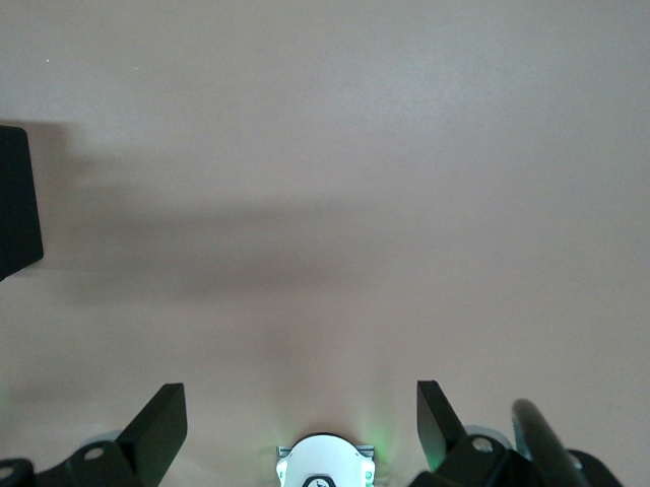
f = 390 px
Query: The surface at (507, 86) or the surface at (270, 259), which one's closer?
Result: surface at (507, 86)
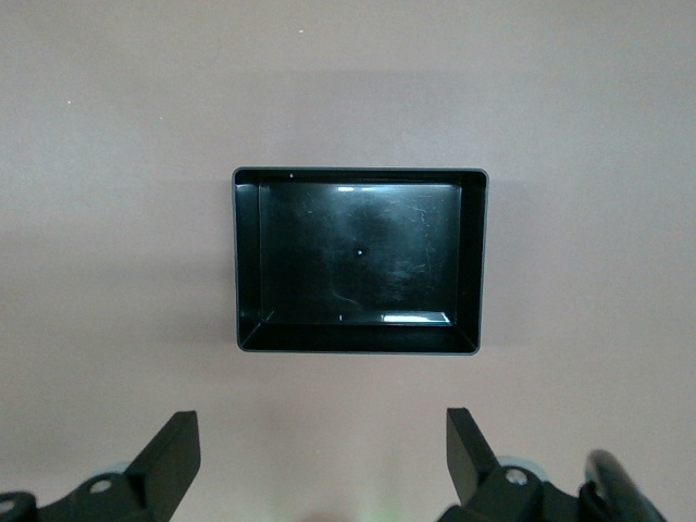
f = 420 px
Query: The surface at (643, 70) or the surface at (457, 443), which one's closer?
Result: surface at (457, 443)
